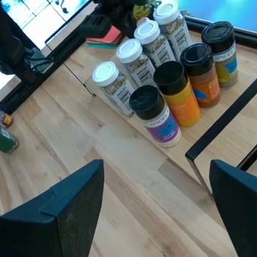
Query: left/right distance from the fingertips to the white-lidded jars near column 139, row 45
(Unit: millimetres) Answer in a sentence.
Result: It comes to 6 mm to the left.
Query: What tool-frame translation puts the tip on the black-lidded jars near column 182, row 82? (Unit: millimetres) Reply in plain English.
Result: Looks like 51 mm to the right, 6 mm up and 219 mm forward.
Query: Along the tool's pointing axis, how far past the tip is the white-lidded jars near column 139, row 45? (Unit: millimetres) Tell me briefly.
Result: 311 mm from the fingertips.
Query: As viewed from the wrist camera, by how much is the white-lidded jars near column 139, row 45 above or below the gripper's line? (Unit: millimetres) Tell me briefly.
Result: A correction of 52 mm up.
